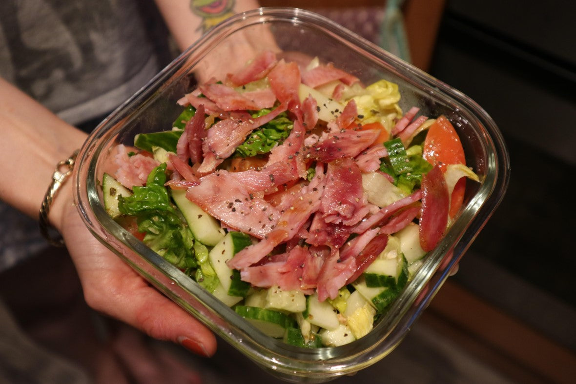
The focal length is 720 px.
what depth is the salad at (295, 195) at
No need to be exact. 316 millimetres.
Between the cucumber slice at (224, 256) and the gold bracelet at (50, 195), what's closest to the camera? The cucumber slice.
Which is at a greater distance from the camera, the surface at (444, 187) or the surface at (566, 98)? The surface at (566, 98).
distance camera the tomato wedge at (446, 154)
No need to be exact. 335 millimetres.
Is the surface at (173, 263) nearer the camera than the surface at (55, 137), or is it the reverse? The surface at (173, 263).
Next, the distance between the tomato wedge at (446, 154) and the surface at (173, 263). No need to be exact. 135 millimetres.
